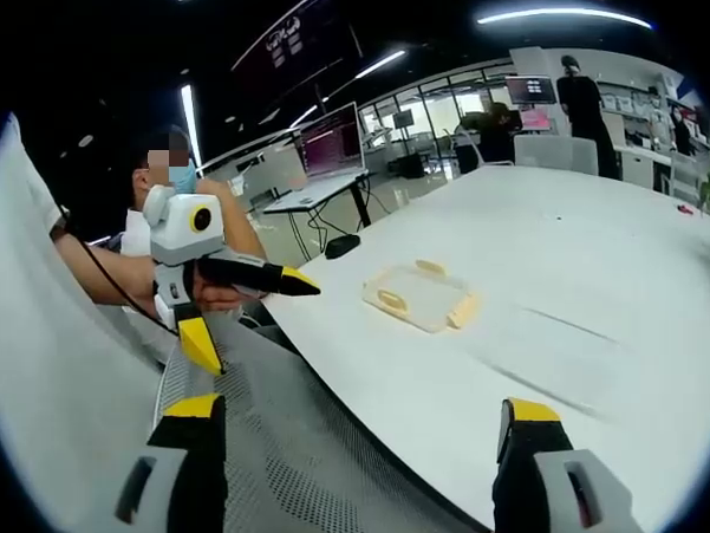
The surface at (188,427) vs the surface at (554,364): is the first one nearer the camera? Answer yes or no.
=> Yes
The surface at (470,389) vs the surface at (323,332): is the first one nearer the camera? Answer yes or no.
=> Yes
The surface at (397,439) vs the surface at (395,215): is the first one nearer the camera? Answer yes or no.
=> Yes
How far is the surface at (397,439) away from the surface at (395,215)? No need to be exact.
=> 652 mm
